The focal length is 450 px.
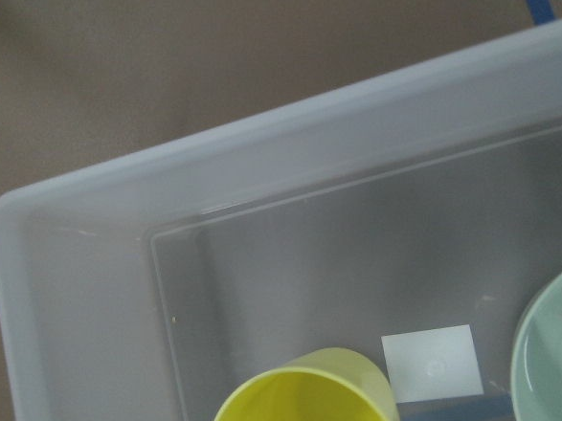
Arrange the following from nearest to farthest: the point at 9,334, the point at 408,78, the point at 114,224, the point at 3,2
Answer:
the point at 408,78 → the point at 9,334 → the point at 114,224 → the point at 3,2

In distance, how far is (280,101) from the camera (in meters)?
0.263

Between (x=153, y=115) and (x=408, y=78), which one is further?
(x=153, y=115)

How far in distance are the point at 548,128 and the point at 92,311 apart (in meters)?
0.246

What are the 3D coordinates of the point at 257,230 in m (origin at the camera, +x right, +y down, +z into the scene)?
(-0.014, 0.011, 0.259)

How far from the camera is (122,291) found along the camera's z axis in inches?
9.60

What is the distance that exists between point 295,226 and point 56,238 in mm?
122

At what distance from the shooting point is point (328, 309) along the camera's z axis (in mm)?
246

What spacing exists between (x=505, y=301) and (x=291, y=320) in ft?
0.368

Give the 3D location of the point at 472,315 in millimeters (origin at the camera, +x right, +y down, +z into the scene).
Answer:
(99, 54, 229)

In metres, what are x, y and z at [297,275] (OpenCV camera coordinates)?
(0.009, 0.037, 0.252)

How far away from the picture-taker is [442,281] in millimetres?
234

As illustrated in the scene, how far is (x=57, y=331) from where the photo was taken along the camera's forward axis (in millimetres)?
194

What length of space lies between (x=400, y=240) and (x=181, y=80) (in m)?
0.164

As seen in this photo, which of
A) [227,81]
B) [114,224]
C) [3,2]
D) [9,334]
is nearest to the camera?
[9,334]

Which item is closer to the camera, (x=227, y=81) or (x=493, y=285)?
(x=493, y=285)

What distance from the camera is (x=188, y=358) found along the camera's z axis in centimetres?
26.2

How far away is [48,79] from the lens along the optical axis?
30.2cm

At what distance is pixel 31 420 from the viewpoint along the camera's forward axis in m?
0.170

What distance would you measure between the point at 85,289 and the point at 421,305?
17.1 centimetres

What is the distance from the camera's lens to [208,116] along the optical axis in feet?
0.894

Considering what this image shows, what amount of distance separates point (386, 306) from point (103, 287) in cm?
14.9

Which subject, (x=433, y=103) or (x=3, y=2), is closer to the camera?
(x=433, y=103)
